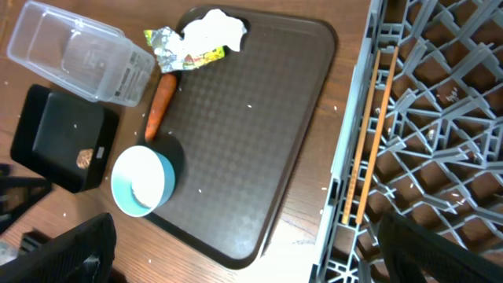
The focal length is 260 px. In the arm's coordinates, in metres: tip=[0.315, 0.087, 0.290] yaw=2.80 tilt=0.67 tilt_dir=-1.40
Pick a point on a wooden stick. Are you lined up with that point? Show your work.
Wooden stick: pixel (374, 150)
Going straight down, the gripper lands at: (324, 192)
Gap right in the image ≈ 0.067 m
Gap up in the image ≈ 0.057 m
Image right, in the arm's axes = (cos(yaw), sin(yaw)) = (cos(2.80), sin(2.80)) = (-0.942, 0.335)
Image up, in the arm's axes = (-sin(yaw), cos(yaw)) = (-0.335, -0.942)
Move = gap right × image right + gap up × image up = 0.067 × (-0.942, 0.335) + 0.057 × (-0.335, -0.942) = (-0.082, -0.031) m
Target = tip + move = (0.315, 0.087) + (-0.082, -0.031) = (0.233, 0.056) m
Length of the move = √((-0.082)² + (-0.031)²) = 0.088 m
Lined up (within 0.02 m)? 0.088 ≥ 0.02, so no
